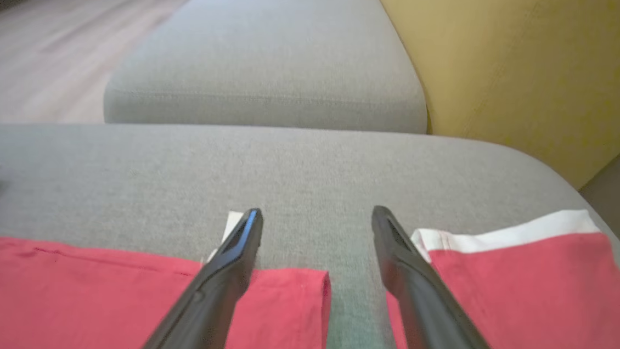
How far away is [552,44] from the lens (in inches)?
12.31

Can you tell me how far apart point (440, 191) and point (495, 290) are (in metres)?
0.12

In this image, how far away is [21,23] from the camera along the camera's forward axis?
1.62 m

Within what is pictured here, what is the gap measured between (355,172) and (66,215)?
0.23m

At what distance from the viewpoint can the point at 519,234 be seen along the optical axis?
0.16 m

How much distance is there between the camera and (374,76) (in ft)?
1.48

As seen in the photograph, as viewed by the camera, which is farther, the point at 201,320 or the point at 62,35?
the point at 62,35

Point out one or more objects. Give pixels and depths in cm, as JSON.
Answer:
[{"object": "yellow backrest", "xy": [510, 56], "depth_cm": 34.1}]

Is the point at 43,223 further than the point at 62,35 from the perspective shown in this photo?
No

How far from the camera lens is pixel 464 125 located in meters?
0.42

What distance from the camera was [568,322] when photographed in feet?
0.41

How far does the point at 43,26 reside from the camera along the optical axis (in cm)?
157.9

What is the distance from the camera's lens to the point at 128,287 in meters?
0.15

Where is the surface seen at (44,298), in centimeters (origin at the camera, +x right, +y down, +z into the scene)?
(-15.3, 7.1, 14.5)

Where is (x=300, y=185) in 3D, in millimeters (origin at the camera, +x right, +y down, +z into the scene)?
(-8, 10, 235)

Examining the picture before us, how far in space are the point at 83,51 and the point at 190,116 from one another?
4.516 feet

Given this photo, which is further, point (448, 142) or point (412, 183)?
point (448, 142)

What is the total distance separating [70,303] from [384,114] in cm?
42.0
